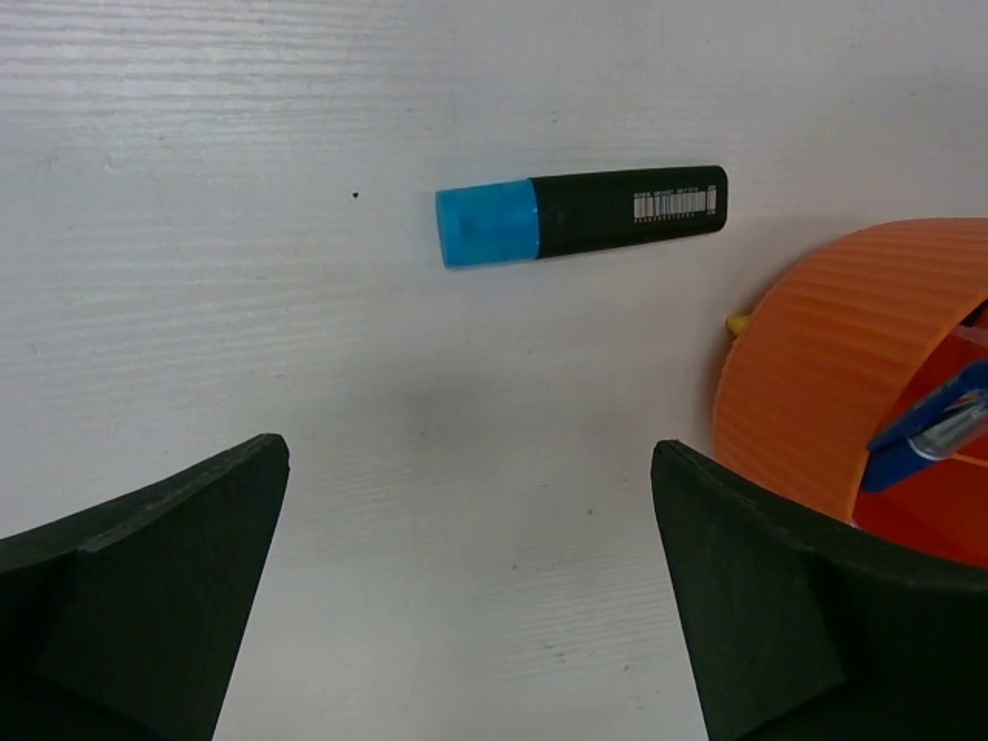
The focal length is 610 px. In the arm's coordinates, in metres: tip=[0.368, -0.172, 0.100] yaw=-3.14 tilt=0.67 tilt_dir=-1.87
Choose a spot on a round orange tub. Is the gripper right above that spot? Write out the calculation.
Round orange tub: pixel (849, 340)
Spot straight below the gripper: (424, 372)
Offset right in the image ~ 0.110 m
Offset up in the image ~ 0.023 m
Image right, in the arm's axes = (cos(yaw), sin(yaw)) = (cos(-3.14), sin(-3.14)) = (-1.000, -0.002)
Image up, in the arm's axes = (-sin(yaw), cos(yaw)) = (0.002, -1.000)
Move = offset right * image right + offset up * image up = 0.110 * (-1.000, -0.002) + 0.023 * (0.002, -1.000) = (-0.110, -0.023) m
Goal = tip + move = (0.368, -0.172) + (-0.110, -0.023) = (0.258, -0.195) m
Distance to move = sqrt((-0.110)**2 + (-0.023)**2) = 0.112 m
Lined up (within 0.02 m)? 0.112 >= 0.02, so no
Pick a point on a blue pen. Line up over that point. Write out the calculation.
Blue pen: pixel (948, 417)
Spot straight below the gripper: (424, 372)
Offset right in the image ~ 0.094 m
Offset up in the image ~ 0.015 m (as if seen from straight overhead; perspective puts the point's pixel below the landing spot)
Image right, in the arm's axes = (cos(yaw), sin(yaw)) = (cos(-3.14), sin(-3.14)) = (-1.000, -0.002)
Image up, in the arm's axes = (-sin(yaw), cos(yaw)) = (0.002, -1.000)
Move = offset right * image right + offset up * image up = 0.094 * (-1.000, -0.002) + 0.015 * (0.002, -1.000) = (-0.094, -0.015) m
Goal = tip + move = (0.368, -0.172) + (-0.094, -0.015) = (0.274, -0.187) m
Distance to move = sqrt((-0.094)**2 + (-0.015)**2) = 0.095 m
Lined up before the move (within 0.02 m)? 0.095 >= 0.02, so no
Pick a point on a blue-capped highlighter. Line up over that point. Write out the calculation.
Blue-capped highlighter: pixel (561, 215)
Spot straight below the gripper: (424, 372)
Offset right in the image ~ 0.044 m
Offset up in the image ~ 0.056 m
Image right, in the arm's axes = (cos(yaw), sin(yaw)) = (cos(-3.14), sin(-3.14)) = (-1.000, -0.002)
Image up, in the arm's axes = (-sin(yaw), cos(yaw)) = (0.002, -1.000)
Move = offset right * image right + offset up * image up = 0.044 * (-1.000, -0.002) + 0.056 * (0.002, -1.000) = (-0.044, -0.056) m
Goal = tip + move = (0.368, -0.172) + (-0.044, -0.056) = (0.324, -0.228) m
Distance to move = sqrt((-0.044)**2 + (-0.056)**2) = 0.071 m
Lined up before the move (within 0.02 m)? 0.071 >= 0.02, so no
